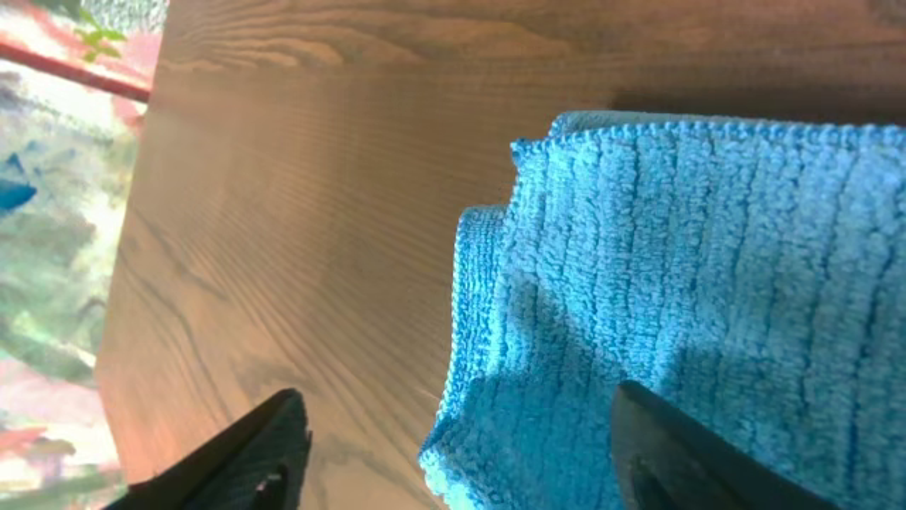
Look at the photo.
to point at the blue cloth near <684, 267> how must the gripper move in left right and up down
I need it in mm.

right 55 and up 24

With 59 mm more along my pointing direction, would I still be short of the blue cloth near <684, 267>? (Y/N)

N

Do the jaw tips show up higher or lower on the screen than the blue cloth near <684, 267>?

lower

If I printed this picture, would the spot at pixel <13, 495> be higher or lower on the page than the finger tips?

lower

